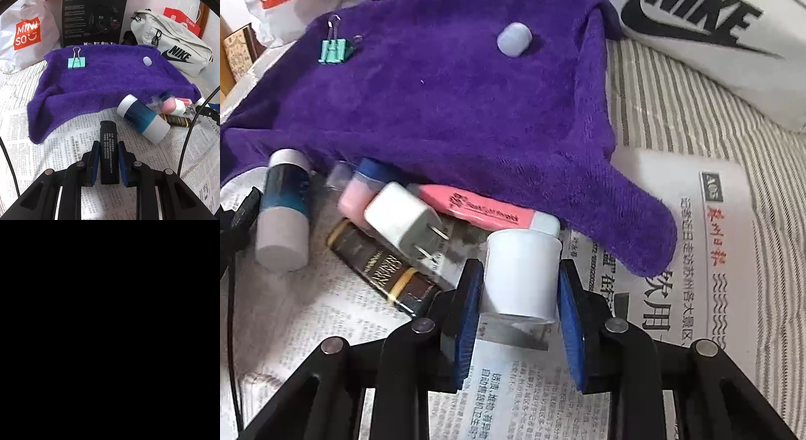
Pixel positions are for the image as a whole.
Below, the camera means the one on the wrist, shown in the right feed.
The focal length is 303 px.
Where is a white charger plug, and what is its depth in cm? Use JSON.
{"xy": [403, 216], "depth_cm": 13.8}
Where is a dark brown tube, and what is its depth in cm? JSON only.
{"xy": [381, 268], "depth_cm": 14.1}
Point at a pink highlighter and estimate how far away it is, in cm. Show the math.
Pixel: (484, 213)
Endpoints: (478, 227), (486, 197)
Size in the image = √((486 - 478)² + (227 - 197)²) = 31 px
Real size ≈ 1.6 cm
Distance = focal length · real size / size in the image = 303 · 1.6 / 31 = 15.6 cm
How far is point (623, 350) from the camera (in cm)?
6.5
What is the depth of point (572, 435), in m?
0.10
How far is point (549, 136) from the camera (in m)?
0.18
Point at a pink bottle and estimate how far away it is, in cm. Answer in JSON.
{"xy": [356, 196], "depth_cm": 14.0}
